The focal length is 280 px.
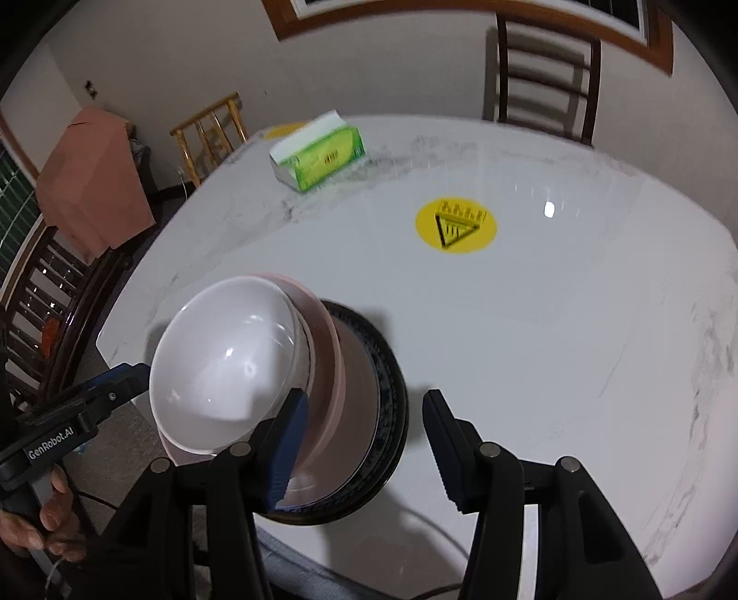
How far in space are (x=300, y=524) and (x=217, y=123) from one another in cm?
154.9

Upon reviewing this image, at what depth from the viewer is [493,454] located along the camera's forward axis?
6.9 centimetres

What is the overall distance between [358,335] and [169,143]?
2.215 meters

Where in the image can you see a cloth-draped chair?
(87, 184)

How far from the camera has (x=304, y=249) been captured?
0.343 meters

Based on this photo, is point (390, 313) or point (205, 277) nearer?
point (390, 313)

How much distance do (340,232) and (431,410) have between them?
11.32 inches

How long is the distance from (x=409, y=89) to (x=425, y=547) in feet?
4.116

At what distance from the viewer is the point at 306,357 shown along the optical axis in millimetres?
142

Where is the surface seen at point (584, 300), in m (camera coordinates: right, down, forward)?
(0.227, -0.019, 0.228)

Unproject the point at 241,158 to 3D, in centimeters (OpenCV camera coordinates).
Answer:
(-30.2, -39.5, 56.8)

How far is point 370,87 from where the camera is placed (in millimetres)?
855

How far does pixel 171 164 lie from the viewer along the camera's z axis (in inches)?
62.26

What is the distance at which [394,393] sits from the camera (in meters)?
0.207

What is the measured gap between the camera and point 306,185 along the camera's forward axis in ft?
1.291

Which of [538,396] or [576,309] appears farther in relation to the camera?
[576,309]

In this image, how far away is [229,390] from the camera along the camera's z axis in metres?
0.186

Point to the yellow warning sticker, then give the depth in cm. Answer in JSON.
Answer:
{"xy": [456, 225], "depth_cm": 30.8}

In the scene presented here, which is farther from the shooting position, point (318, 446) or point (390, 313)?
point (390, 313)
